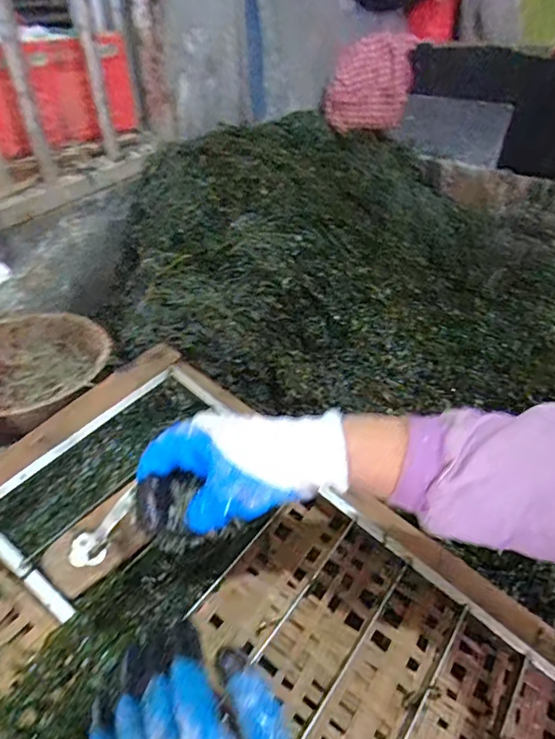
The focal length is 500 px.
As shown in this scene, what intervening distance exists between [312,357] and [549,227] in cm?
66.5

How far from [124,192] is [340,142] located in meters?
0.412

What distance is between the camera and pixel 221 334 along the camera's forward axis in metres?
0.634

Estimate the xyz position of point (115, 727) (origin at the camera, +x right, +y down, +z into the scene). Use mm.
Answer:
(-103, 227, 319)

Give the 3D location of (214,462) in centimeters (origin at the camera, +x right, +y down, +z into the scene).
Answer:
(-4.3, 6.4, 34.4)

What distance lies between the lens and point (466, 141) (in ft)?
4.006

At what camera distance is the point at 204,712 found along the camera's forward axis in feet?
0.980

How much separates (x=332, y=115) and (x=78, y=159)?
0.631 metres

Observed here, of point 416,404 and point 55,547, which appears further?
point 416,404

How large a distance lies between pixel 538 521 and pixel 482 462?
4.8 centimetres

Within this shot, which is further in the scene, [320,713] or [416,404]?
[416,404]

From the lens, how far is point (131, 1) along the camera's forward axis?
751mm

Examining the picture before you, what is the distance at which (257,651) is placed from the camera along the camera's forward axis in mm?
420

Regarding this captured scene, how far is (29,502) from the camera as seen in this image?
453mm

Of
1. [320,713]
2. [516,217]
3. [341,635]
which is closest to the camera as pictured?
[320,713]

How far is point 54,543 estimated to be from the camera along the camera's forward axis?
42.0 cm

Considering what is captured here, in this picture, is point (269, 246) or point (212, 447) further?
point (269, 246)

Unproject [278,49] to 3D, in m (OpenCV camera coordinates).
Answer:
(0.002, -0.657, 1.032)

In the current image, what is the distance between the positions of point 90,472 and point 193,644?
0.209 meters

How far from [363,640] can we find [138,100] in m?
0.850

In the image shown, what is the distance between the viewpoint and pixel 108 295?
2.742 feet

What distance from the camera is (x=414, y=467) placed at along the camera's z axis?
333 mm

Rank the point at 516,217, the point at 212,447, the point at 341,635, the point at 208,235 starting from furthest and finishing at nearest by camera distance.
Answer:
the point at 516,217
the point at 208,235
the point at 341,635
the point at 212,447
